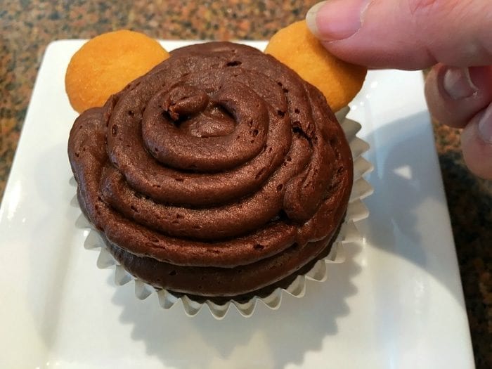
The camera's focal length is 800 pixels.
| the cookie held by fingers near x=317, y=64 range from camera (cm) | 20.4 |
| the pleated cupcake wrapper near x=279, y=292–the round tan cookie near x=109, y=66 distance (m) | 0.072 |
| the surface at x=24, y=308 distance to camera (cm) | 21.1 |
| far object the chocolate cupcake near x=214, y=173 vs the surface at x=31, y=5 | surface at x=31, y=5 |
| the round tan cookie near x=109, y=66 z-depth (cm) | 20.4 |
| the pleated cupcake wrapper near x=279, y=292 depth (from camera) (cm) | 20.1 |
